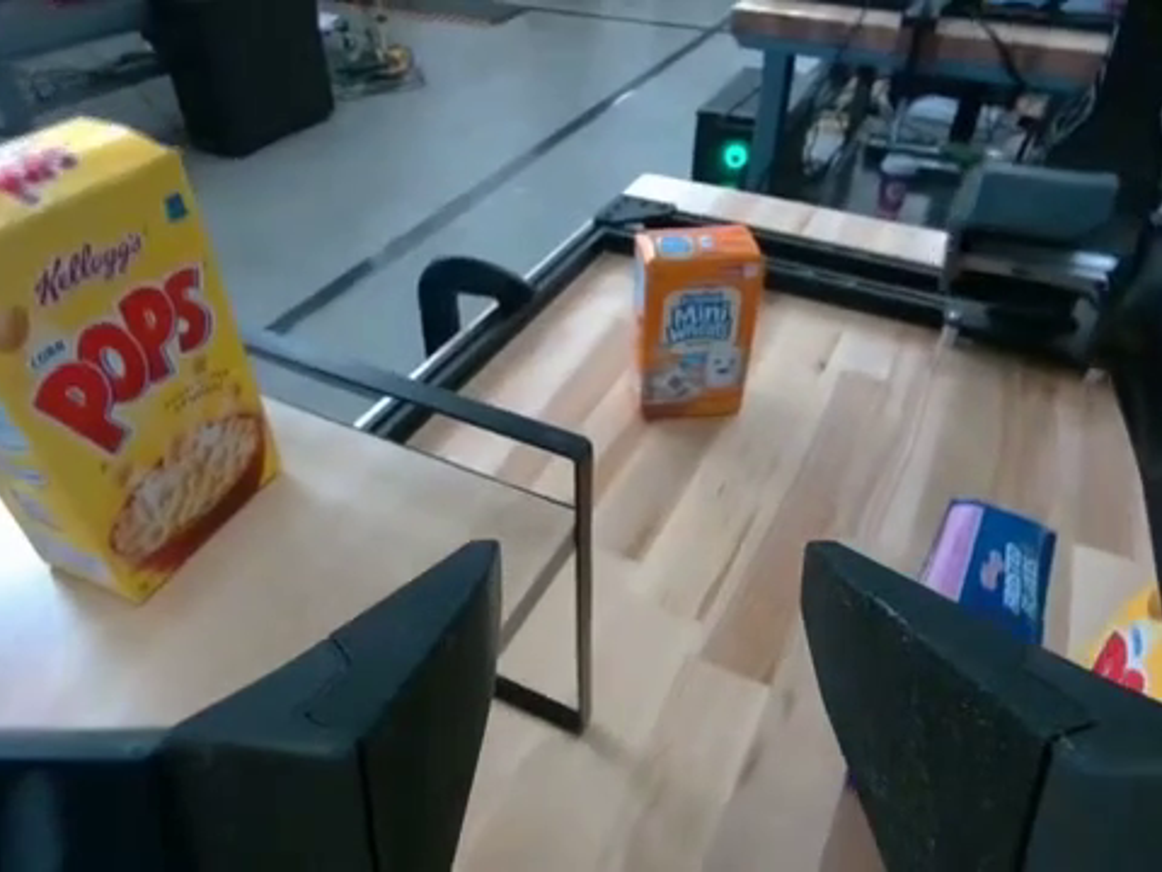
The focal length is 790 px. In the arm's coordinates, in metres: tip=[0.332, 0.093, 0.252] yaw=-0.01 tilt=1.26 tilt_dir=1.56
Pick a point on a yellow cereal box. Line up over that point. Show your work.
Yellow cereal box: at (22, 255)
Going straight down, the gripper lands: below the image
Offset right in the image ~ -0.146 m
Offset up in the image ~ 0.100 m
Image right, in the arm's axes = (cos(yaw), sin(yaw)) = (cos(-0.01), sin(-0.01)) = (1.000, -0.010)
Image up, in the arm's axes = (-sin(yaw), cos(yaw)) = (0.010, 1.000)
Move = offset right * image right + offset up * image up = -0.146 * (1.000, -0.010) + 0.100 * (0.010, 1.000) = (-0.145, 0.101) m
New position = tip + move = (0.332, 0.093) + (-0.145, 0.101) = (0.187, 0.194) m
Length of the move = sqrt((-0.145)**2 + 0.101**2) = 0.177 m
Lined up before moving (within 0.02 m)? 0.177 >= 0.02, so no
